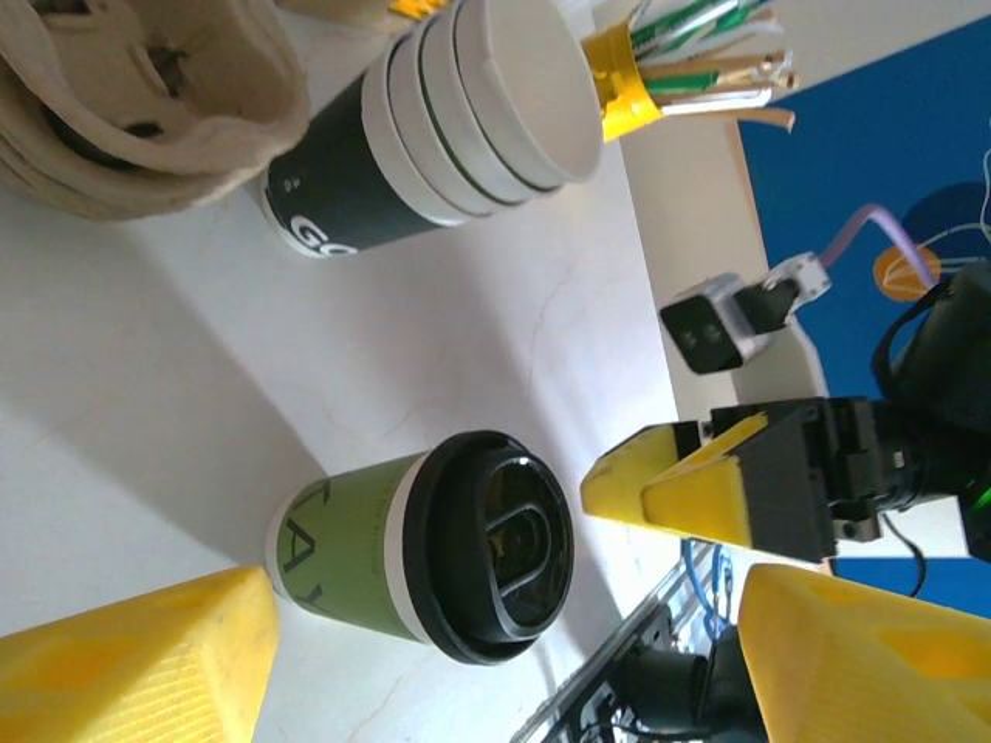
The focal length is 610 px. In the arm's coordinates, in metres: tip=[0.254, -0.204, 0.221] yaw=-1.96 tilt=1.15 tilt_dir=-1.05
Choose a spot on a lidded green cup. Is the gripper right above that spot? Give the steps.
Lidded green cup: pixel (426, 550)
Going straight down, the gripper lands at: (28, 597)
Gap right in the picture ~ 0.080 m
Gap up in the picture ~ 0.015 m
Picture right, in the arm's axes = (cos(yaw), sin(yaw)) = (cos(-1.96), sin(-1.96)) = (-0.379, -0.925)
Picture up, in the arm's axes = (-sin(yaw), cos(yaw)) = (0.925, -0.379)
Move = gap right * picture right + gap up * picture up = 0.080 * (-0.379, -0.925) + 0.015 * (0.925, -0.379) = (-0.016, -0.080) m
New position = tip + move = (0.254, -0.204) + (-0.016, -0.080) = (0.238, -0.284) m
Length of the move = sqrt((-0.016)**2 + (-0.080)**2) = 0.082 m
Lined up (within 0.02 m)? 0.082 >= 0.02, so no
